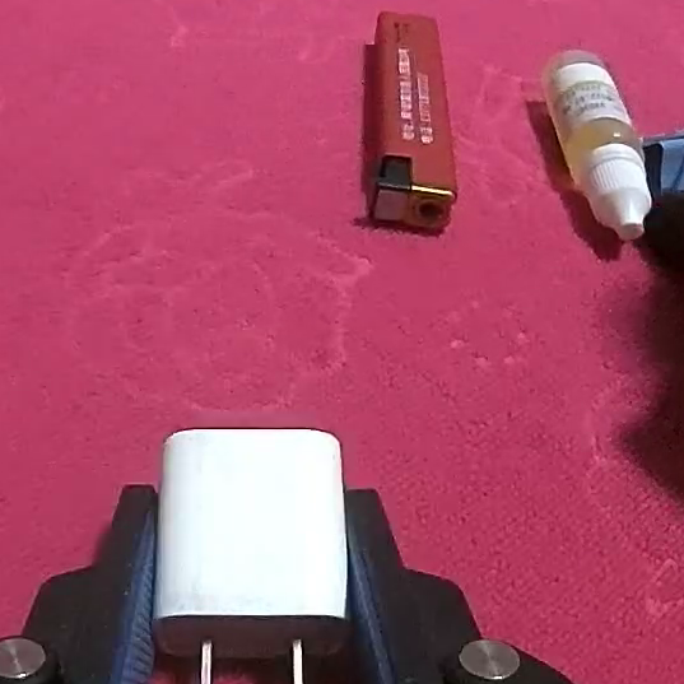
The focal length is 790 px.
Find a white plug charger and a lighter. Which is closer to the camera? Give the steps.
White plug charger: pixel (249, 540), depth ≈ 9.9 cm
Lighter: pixel (406, 121), depth ≈ 17.5 cm
Comparison: 9.9 < 17.5
Closer to the camera: white plug charger
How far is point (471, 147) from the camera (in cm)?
19.0
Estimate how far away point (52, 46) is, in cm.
21.1
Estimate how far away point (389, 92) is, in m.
0.183
